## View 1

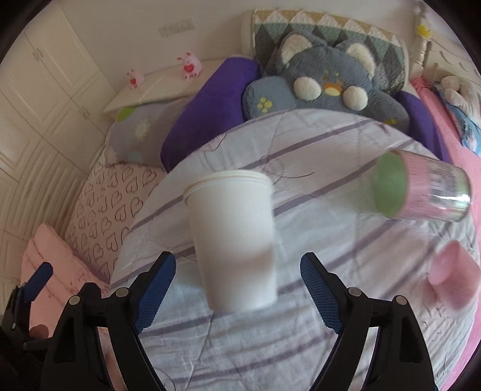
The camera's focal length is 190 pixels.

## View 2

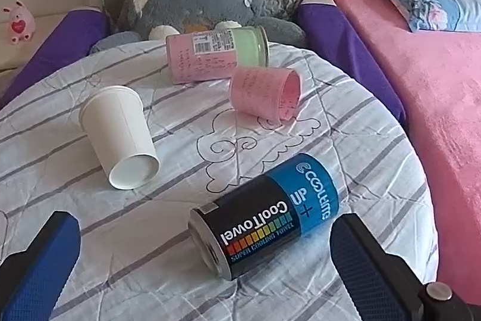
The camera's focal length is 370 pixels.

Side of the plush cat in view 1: right.
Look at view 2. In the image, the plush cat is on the left.
